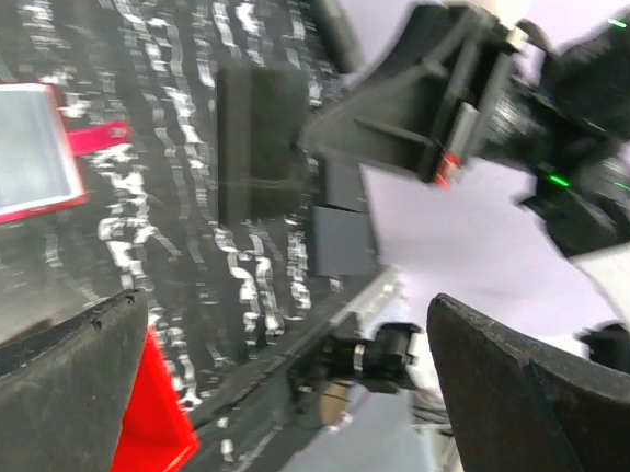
I'm trying to tell which is farther from the camera, the spot at (369, 117) or the spot at (614, 341). -> the spot at (614, 341)
distance from camera to the spot at (237, 395)? [m] -> 0.55 m
Quick one: the spot at (403, 48) or the spot at (302, 16), which is farther out from the camera? -> the spot at (302, 16)
Estimate the distance from the camera to the spot at (441, 332). [m] -> 0.14 m
Work out how far the spot at (107, 249) is from the camera's viewpoint. [m] -> 0.42 m
Tell me the distance between the spot at (237, 395) and the spot at (614, 341). [m] -> 0.41 m
What is the direct line distance between the spot at (403, 48) and the spot at (302, 16)? [m] -> 0.52 m
